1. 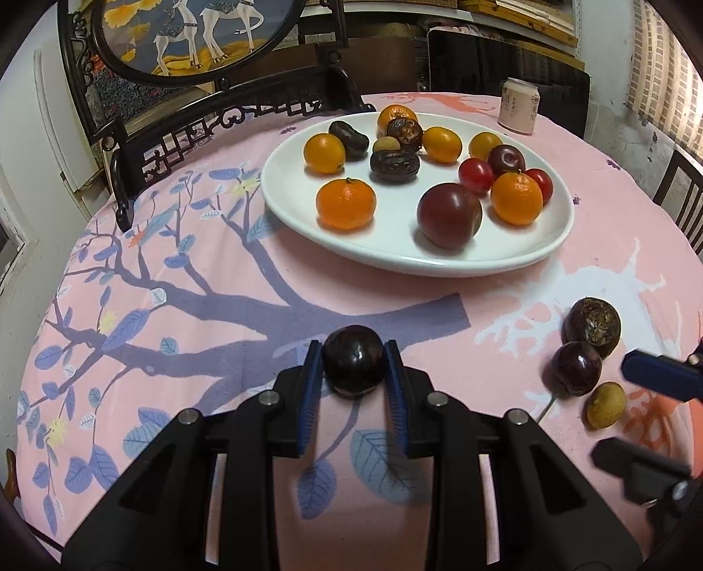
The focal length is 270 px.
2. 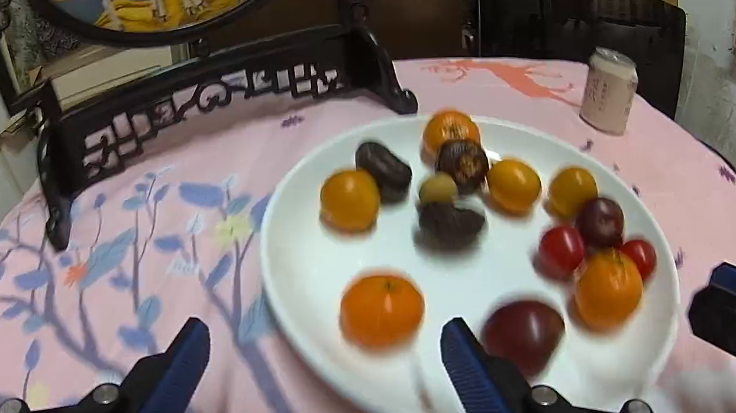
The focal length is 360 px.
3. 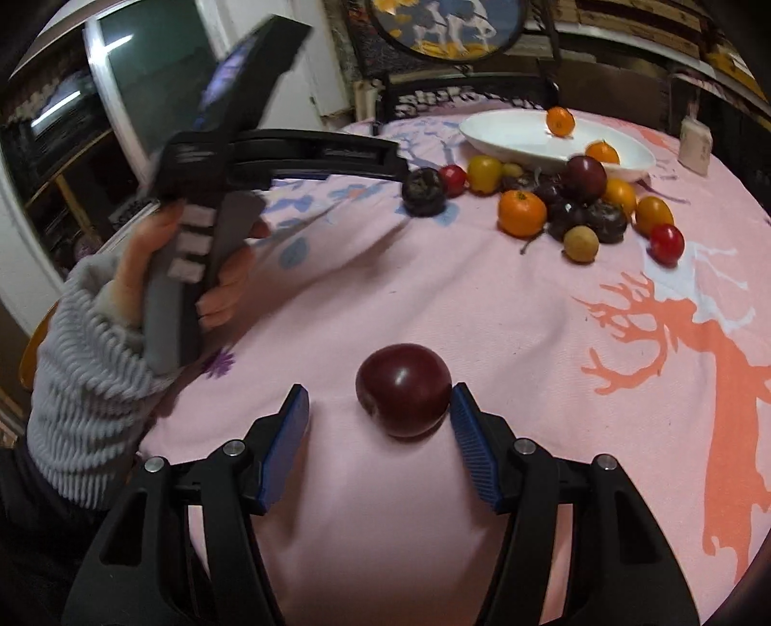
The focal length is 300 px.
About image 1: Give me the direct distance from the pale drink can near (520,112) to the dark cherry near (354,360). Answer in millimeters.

444 mm

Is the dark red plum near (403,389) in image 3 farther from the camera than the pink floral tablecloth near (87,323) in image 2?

No

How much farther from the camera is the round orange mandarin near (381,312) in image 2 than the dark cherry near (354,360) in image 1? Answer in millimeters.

45 mm

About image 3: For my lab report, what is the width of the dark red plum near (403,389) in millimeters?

35 mm

